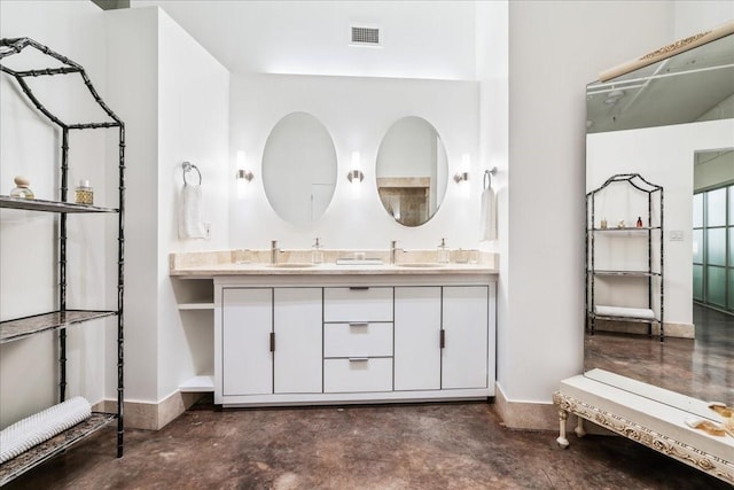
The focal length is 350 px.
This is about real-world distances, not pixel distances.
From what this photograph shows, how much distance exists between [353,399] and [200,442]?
2.96 ft

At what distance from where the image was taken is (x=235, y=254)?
9.02ft

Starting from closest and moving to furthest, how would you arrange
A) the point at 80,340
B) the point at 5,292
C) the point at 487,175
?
1. the point at 5,292
2. the point at 80,340
3. the point at 487,175

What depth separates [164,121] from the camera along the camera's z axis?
2059mm

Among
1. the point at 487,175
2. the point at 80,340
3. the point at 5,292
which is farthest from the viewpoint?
the point at 487,175

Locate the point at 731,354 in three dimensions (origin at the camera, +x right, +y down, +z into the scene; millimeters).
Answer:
(1557, 466, 1478)

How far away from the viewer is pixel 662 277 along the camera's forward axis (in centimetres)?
167

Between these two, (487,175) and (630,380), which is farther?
(487,175)

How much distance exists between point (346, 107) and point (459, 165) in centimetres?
104

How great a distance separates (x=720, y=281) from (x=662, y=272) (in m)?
0.21

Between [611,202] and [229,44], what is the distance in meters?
3.03

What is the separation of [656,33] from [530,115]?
0.79m

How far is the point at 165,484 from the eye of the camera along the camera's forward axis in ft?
5.12

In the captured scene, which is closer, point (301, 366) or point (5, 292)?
point (5, 292)

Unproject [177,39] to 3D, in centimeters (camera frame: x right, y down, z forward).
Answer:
(-119, -128, 216)

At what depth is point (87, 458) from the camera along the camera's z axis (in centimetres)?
174

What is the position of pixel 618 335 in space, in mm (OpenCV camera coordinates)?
(1327, 478, 1821)

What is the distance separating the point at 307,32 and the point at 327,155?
1074 millimetres

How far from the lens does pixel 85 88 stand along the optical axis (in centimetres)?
196

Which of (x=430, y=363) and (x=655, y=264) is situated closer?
(x=655, y=264)

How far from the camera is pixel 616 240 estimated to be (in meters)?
1.81

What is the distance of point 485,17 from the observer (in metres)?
2.49

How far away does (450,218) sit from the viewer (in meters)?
2.86
